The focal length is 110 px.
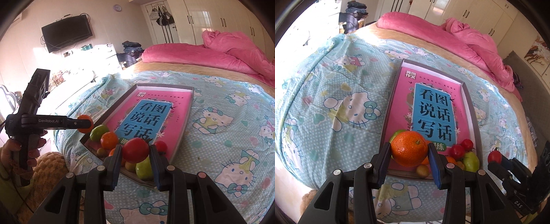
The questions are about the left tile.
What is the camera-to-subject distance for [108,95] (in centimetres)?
45.9

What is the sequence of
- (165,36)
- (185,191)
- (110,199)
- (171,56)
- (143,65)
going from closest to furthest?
(185,191), (110,199), (171,56), (143,65), (165,36)

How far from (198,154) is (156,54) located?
2.624 feet

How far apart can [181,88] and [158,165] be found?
0.302 meters

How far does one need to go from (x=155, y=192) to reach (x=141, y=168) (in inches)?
2.26

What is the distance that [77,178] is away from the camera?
6.5 cm

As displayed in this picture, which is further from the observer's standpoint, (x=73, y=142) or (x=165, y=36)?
(x=165, y=36)

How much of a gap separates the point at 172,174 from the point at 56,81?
156.3cm

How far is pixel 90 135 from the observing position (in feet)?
0.810

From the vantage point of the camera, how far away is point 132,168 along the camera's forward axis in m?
0.170

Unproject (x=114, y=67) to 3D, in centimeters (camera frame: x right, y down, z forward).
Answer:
(-33.5, -80.3, 145.6)

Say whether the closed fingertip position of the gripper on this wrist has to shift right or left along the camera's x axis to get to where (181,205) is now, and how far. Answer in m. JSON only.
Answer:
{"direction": "right", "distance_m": 0.023}

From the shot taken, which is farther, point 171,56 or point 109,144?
point 171,56

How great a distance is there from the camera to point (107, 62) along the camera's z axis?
1.331 metres

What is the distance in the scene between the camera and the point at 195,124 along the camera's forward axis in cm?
23.0

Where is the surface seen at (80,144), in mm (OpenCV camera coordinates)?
(-170, 71, 281)

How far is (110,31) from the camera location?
4.873 ft

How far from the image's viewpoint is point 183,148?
7.78 inches

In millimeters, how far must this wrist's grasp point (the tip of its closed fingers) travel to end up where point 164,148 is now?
75

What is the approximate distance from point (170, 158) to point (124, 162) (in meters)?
0.087

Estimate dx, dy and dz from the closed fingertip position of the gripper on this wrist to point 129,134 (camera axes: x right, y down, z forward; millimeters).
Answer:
(-19, -2, 130)

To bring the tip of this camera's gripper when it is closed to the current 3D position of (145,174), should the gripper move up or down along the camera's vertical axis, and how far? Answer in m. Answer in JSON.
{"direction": "down", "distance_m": 0.045}

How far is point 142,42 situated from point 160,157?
10.176ft

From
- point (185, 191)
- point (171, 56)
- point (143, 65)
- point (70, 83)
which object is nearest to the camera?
point (185, 191)

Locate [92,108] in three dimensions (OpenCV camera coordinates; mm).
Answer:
(-183, -49, 411)

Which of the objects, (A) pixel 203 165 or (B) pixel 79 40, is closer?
(A) pixel 203 165

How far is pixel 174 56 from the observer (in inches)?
24.44
